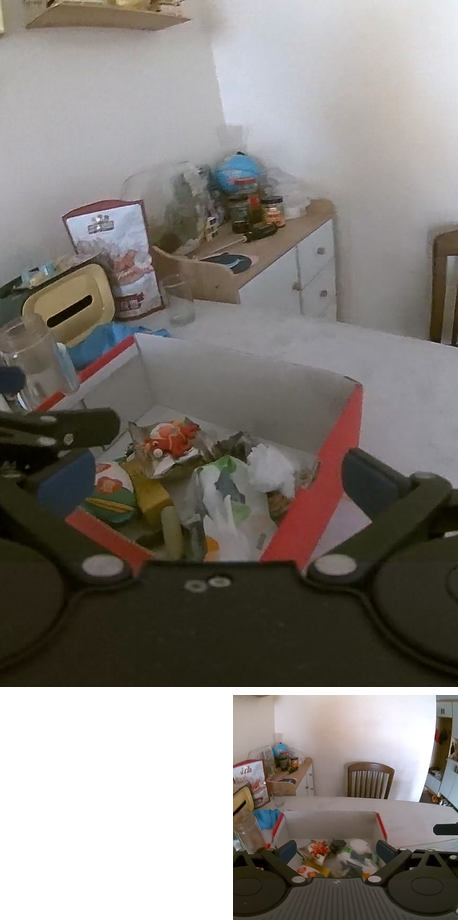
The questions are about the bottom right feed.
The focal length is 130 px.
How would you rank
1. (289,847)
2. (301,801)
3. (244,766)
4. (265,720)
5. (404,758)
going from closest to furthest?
1. (289,847)
2. (244,766)
3. (301,801)
4. (265,720)
5. (404,758)

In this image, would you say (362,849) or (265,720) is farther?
(265,720)

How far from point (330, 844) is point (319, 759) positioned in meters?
0.94

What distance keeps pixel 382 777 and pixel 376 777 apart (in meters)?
0.06

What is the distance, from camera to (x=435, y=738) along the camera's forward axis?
83.06 inches

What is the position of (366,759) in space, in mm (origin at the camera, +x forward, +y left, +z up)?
(1139, -196, 449)

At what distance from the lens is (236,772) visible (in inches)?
15.39

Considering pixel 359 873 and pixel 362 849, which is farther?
pixel 362 849

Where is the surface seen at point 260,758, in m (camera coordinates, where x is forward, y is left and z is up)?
(0.620, 0.508, 0.303)

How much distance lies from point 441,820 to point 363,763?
0.79m

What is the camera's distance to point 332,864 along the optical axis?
32.6cm

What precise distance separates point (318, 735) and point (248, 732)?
59.4cm

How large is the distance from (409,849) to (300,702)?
1254 mm

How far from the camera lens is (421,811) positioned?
0.57m

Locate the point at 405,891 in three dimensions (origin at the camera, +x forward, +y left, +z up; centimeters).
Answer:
(4.7, -2.9, -3.9)

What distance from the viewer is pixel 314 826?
37.0cm

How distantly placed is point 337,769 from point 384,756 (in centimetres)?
46.7

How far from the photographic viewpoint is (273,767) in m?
0.75

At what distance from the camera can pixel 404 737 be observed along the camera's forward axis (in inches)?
40.16

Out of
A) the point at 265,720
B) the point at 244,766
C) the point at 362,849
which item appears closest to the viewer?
the point at 362,849

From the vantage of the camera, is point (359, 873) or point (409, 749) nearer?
point (359, 873)

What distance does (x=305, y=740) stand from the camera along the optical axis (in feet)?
3.26

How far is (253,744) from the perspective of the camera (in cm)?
62.7
